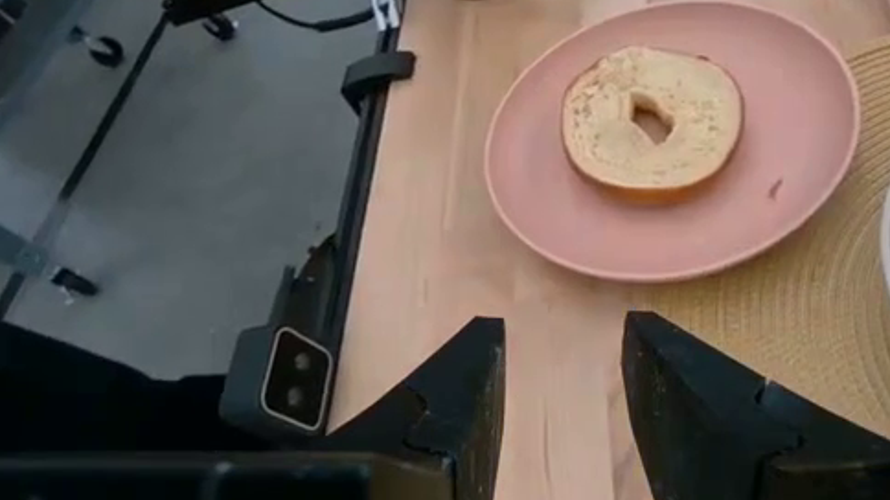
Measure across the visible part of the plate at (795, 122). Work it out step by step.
True size ≈ 19.2 cm
Edges: (492, 202), (852, 82)
Size in the image = sqrt((852 - 492)^2 + (202 - 82)^2) = 379 px
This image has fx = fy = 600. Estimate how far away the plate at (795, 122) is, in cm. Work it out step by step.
Depth = focal length * true size / size in the image = 600 * 19.2 / 379 = 30.4 cm
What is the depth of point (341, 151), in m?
1.706
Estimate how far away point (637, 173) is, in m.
0.309
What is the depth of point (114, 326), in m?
1.587
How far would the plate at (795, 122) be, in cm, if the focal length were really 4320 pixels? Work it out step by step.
Depth = focal length * true size / size in the image = 4320 * 19.2 / 379 = 218.8 cm
